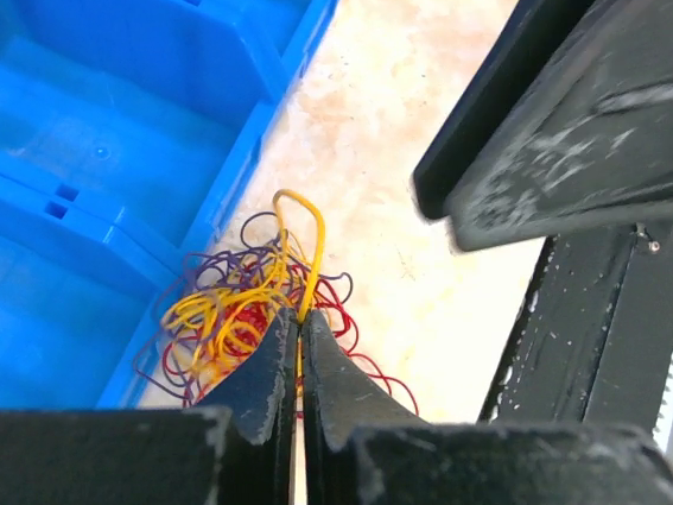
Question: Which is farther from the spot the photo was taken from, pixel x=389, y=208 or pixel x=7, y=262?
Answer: Pixel x=389, y=208.

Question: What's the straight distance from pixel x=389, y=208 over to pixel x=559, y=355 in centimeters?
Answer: 17.0 cm.

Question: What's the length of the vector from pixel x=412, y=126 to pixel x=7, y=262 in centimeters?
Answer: 32.8 cm.

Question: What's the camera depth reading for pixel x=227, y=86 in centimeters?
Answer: 35.5 cm.

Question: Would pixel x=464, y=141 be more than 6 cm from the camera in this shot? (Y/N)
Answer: Y.

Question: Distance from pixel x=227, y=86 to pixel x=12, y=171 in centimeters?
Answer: 15.8 cm.

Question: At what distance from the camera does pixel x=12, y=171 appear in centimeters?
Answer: 24.7 cm.

